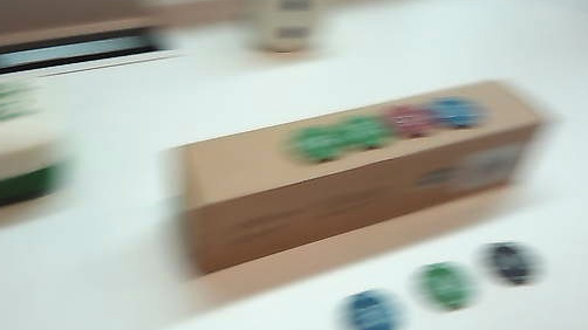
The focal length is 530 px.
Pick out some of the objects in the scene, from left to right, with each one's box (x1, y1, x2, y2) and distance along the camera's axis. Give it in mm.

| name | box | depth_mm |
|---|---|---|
| cardboard box | [182, 82, 543, 271] | 343 |
| green poker chip | [294, 128, 342, 161] | 378 |
| green poker chip | [337, 116, 391, 149] | 390 |
| green poker chip | [421, 263, 472, 310] | 377 |
| blue poker chip | [430, 97, 483, 128] | 412 |
| black poker chip | [487, 242, 535, 284] | 396 |

